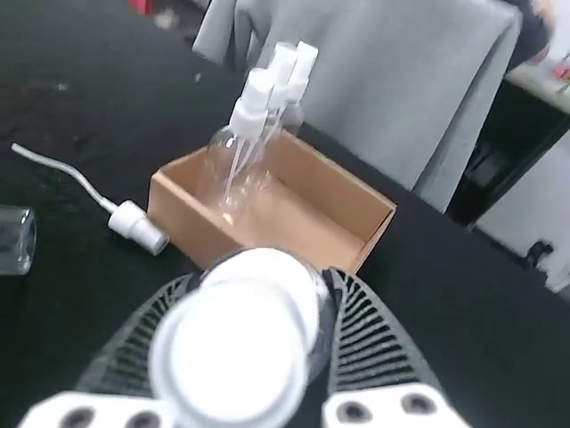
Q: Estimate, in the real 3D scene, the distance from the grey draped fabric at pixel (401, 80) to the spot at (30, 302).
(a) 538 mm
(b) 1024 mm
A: a
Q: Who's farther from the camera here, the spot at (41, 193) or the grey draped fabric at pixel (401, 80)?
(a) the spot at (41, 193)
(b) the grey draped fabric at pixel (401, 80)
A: b
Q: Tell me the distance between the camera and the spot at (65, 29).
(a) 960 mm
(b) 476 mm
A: b
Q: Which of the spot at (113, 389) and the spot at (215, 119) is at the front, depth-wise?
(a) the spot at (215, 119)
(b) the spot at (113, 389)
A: b
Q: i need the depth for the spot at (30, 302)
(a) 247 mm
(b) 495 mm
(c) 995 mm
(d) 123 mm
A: a
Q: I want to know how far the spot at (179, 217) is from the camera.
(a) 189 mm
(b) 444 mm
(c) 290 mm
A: c
